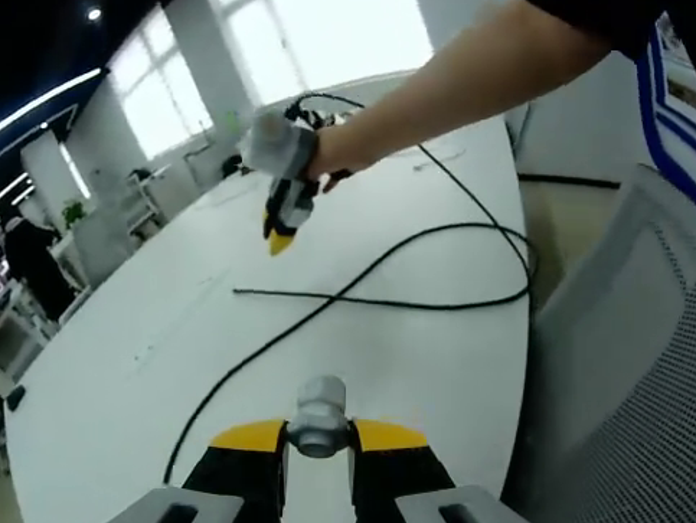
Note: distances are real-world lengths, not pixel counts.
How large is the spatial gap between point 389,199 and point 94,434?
0.753 m

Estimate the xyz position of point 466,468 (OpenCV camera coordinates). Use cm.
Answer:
(11.6, 18.8, 22.0)

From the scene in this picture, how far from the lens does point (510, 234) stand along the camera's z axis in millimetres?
464

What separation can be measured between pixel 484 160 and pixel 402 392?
65.2 centimetres

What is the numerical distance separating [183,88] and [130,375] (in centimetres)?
318.7

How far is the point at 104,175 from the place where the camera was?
139.86 inches

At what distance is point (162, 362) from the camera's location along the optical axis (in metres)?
0.428

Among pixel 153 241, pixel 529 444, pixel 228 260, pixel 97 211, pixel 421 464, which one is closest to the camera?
pixel 421 464

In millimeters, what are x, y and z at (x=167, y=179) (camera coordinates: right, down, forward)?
(-1851, -898, 2707)

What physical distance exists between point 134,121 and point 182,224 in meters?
3.270

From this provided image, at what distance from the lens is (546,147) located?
1884mm

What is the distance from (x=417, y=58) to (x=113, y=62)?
365.6cm

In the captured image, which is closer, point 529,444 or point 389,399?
point 529,444

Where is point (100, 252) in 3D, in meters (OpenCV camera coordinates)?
(-1.205, -0.067, 1.133)

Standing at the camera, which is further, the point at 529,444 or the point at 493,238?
the point at 493,238

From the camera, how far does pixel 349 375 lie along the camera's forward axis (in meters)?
0.341

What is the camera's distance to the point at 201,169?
4.563 feet

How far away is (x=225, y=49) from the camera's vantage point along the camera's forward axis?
2129 mm

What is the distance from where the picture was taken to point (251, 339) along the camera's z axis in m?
0.429

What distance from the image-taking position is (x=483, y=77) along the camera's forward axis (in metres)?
0.206

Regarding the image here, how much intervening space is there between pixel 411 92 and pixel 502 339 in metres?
0.284

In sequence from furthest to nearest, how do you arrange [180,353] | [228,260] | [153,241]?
[153,241] > [228,260] > [180,353]

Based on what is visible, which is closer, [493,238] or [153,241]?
[493,238]
